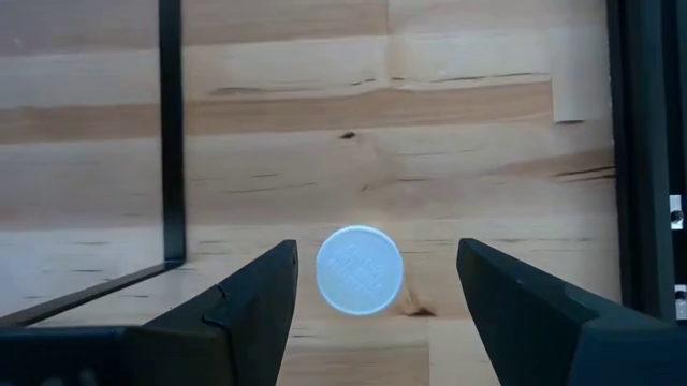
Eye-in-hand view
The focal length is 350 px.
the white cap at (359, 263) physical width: 2.6 cm.
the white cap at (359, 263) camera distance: 10.5 cm.
